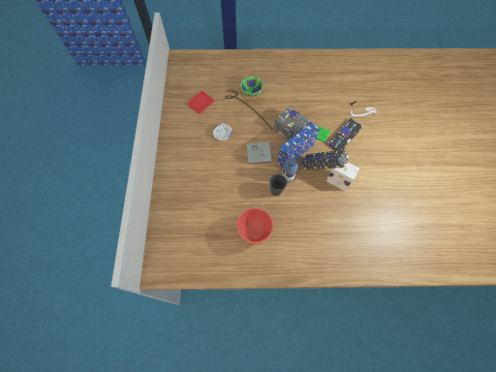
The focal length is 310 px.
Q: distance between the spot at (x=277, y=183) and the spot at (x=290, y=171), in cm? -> 8
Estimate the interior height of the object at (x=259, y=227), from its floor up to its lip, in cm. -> 6
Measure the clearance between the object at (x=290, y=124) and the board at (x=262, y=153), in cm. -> 7
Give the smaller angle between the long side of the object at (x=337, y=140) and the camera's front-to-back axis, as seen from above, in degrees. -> 41
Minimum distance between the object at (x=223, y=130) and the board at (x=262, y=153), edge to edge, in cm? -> 7
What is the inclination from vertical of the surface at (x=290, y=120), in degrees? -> 90
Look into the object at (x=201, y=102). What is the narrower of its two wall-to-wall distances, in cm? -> 7
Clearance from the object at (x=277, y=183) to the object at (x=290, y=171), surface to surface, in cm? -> 2
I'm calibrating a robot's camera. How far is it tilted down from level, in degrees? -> 66
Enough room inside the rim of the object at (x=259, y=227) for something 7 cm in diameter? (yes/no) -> yes
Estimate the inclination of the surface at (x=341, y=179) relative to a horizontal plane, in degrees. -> 89
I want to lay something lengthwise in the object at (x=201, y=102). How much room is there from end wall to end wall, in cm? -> 9
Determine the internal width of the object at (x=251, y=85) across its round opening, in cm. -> 9
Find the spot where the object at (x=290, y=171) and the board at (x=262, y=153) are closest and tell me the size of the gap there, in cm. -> 6
